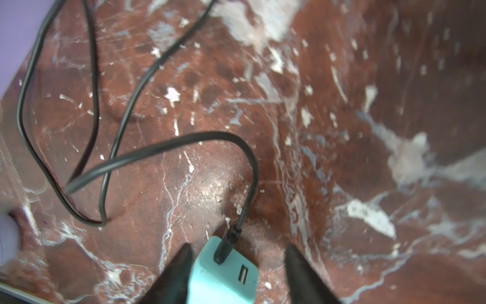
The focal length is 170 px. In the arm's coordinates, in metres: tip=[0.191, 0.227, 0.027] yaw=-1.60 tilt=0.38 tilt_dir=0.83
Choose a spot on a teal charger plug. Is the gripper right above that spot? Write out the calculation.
Teal charger plug: at (223, 273)
Spot straight below the gripper: (247, 227)
Error right in the image ≈ -0.009 m
Error up in the image ≈ -0.015 m
Image right, in the arm's axes = (cos(yaw), sin(yaw)) = (cos(-1.60), sin(-1.60)) = (-0.029, -1.000)
Image up, in the arm's axes = (-sin(yaw), cos(yaw)) = (1.000, -0.029)
Move = error right · image right + error up · image up = -0.009 · (-0.029, -1.000) + (-0.015) · (1.000, -0.029) = (-0.015, 0.009) m
New position = tip + move = (0.191, 0.227) + (-0.015, 0.009) = (0.176, 0.236) m
Length of the move = √((-0.015)² + 0.009²) = 0.017 m
Lined up (within 0.02 m)? 0.017 < 0.02, so yes
